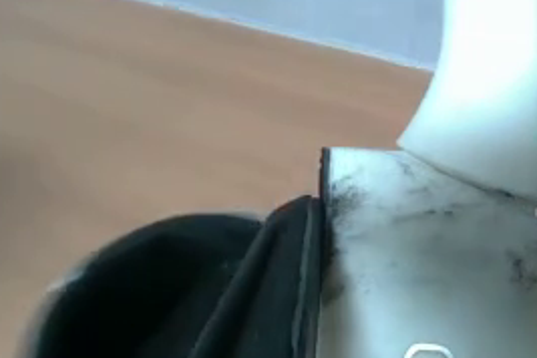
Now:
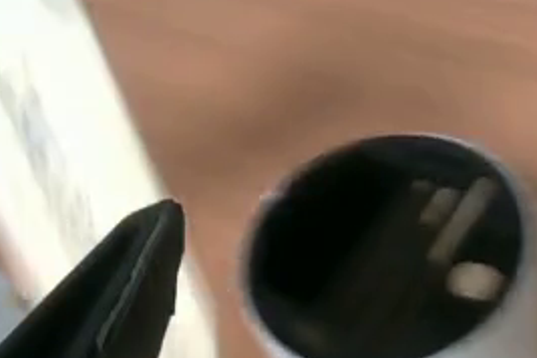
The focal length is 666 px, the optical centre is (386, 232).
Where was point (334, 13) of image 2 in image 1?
[179, 71]
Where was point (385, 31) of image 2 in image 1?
[231, 92]
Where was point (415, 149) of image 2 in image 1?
[231, 228]
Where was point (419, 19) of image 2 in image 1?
[267, 81]
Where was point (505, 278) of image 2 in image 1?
out of view
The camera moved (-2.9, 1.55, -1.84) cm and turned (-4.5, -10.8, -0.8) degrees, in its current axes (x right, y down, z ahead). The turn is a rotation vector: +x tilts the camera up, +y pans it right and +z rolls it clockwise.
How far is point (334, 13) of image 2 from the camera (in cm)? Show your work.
In image 1: (179, 71)
Lens distortion: small
With the camera's turn undone = (179, 71) rotated by (4.5, 10.8, 0.8) degrees = (310, 20)
Shift in x = 310 - 334 = -24 px
Pixels from centre = 310 - 386 = -76 px
Depth = (focal length · move right - pixels from centre · move ahead) / shift = (666 · (-2.9) - (-76) · (-1.84)) / (-24) = (-1931.4 - 139.84) / (-24) = -2071.24 / (-24) = 86.3 cm
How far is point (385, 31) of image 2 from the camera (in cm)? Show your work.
In image 1: (231, 92)
Lens distortion: small
With the camera's turn undone = (231, 92) rotated by (4.5, 10.8, 0.8) degrees = (360, 39)
Shift in x = 360 - 385 = -25 px
Pixels from centre = 360 - 386 = -26 px
Depth = (focal length · move right - pixels from centre · move ahead) / shift = (666 · (-2.9) - (-26) · (-1.84)) / (-25) = (-1931.4 - 47.84) / (-25) = -1979.24 / (-25) = 79.2 cm
